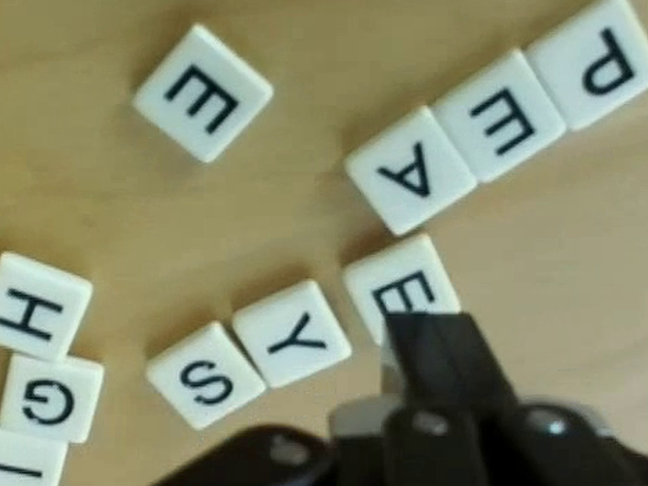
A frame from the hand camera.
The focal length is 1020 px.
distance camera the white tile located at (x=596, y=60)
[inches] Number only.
7.1
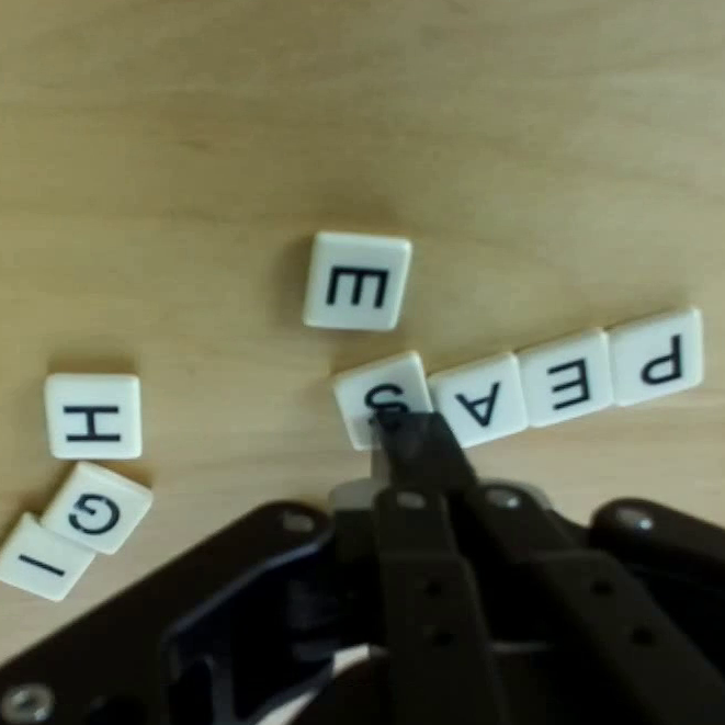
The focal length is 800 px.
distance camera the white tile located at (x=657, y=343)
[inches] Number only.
6.6
